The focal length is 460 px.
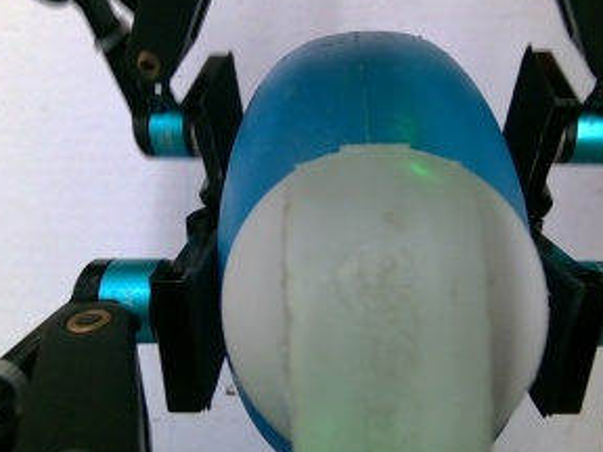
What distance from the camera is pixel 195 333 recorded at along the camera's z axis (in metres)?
0.08

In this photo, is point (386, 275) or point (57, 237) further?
point (57, 237)

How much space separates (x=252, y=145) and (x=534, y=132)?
2.31 inches

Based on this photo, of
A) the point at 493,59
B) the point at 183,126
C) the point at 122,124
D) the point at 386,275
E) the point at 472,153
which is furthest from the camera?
the point at 122,124

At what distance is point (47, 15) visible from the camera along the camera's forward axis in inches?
13.44

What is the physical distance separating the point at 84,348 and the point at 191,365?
20 millimetres

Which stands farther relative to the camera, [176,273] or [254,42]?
[254,42]

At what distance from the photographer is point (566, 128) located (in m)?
0.09

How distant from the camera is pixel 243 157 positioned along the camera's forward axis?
0.08m

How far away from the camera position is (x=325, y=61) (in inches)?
3.25

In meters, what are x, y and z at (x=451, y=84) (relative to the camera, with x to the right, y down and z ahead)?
(0.026, -0.025, 0.078)

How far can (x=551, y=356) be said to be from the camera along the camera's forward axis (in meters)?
0.08

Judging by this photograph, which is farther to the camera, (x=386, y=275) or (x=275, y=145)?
(x=275, y=145)

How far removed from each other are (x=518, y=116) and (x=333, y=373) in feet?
0.27

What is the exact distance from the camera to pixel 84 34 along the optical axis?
33.8 cm

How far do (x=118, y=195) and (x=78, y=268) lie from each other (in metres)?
0.06

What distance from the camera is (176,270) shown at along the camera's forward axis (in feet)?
0.26

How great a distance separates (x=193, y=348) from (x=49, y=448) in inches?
1.21

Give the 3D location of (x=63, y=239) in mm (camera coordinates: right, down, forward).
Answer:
(-172, 10, 336)

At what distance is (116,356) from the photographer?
0.06m

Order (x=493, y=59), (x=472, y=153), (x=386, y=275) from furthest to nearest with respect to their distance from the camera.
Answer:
1. (x=493, y=59)
2. (x=472, y=153)
3. (x=386, y=275)

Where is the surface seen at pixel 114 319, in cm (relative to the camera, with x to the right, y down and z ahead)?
(-2.9, 1.4, 7.2)

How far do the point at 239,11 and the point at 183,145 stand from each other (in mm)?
238
